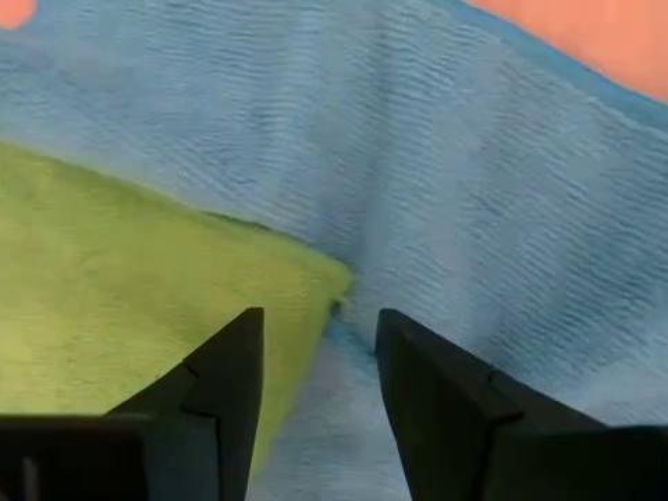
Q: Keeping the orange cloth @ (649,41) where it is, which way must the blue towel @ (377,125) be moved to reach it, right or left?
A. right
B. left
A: A. right
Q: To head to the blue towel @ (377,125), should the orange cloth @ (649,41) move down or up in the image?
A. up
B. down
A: B. down
